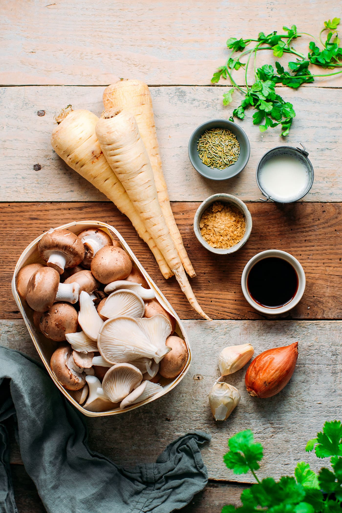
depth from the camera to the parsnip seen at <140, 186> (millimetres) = 493
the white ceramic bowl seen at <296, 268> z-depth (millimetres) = 499
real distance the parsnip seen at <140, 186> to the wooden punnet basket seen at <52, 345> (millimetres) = 184
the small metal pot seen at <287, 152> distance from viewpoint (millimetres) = 506
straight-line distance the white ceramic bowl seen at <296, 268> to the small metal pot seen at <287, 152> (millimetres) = 122
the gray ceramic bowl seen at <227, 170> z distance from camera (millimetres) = 518
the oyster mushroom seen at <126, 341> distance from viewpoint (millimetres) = 443
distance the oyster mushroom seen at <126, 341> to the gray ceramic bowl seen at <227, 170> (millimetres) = 212
